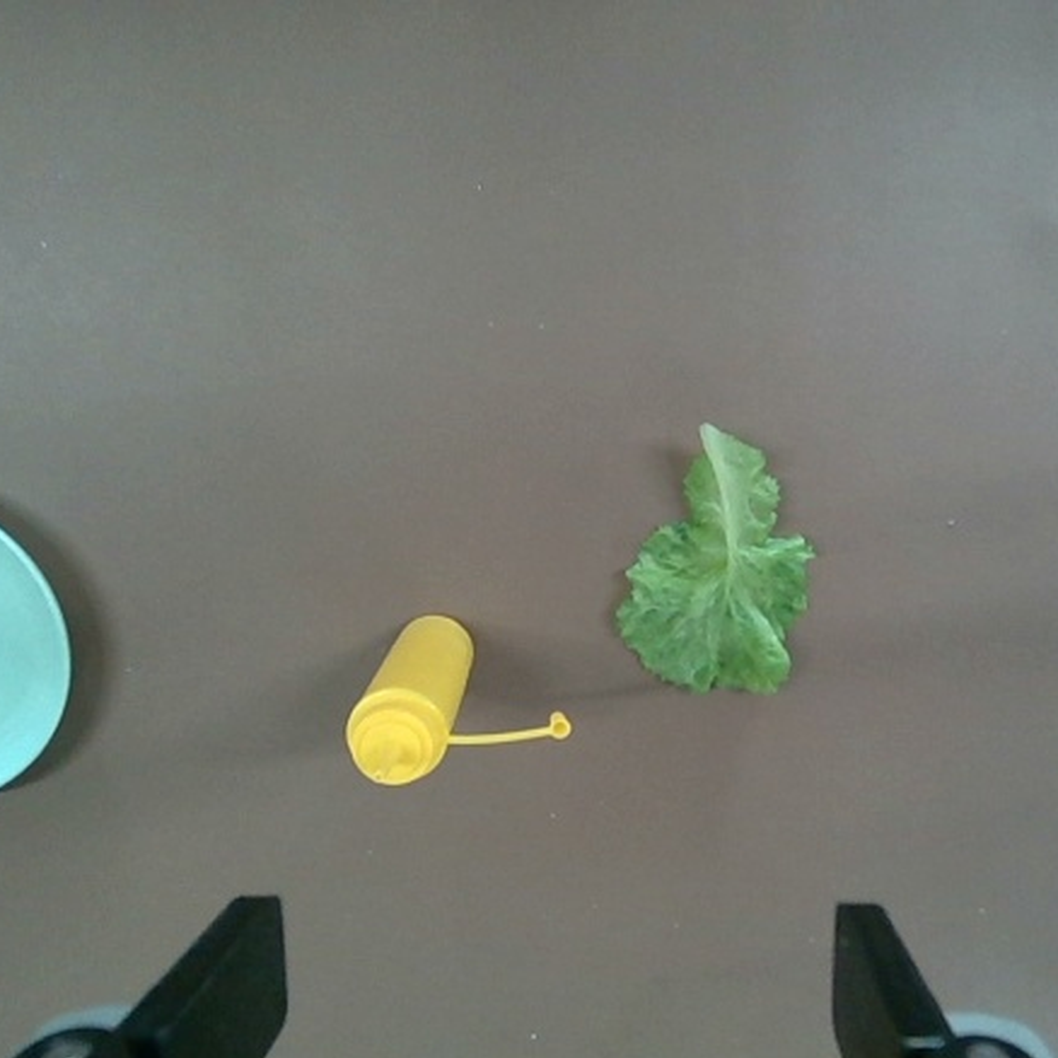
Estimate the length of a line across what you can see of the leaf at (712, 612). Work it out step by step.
Physical span ≈ 13.7 cm
Opposite edges: (677, 684), (777, 485)
Span in pixels = sqrt((777 - 677)^2 + (684 - 485)^2) = 223 px
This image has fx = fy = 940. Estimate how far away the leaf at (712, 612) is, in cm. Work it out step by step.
Distance = focal length * physical span / span in pixels = 940 * 13.7 / 223 = 57.7 cm
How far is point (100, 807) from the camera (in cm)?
58.6
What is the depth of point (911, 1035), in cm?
11.3
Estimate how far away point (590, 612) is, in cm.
58.1
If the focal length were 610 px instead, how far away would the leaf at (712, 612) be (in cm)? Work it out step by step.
Distance = focal length * physical span / span in pixels = 610 * 13.7 / 223 = 37.5 cm
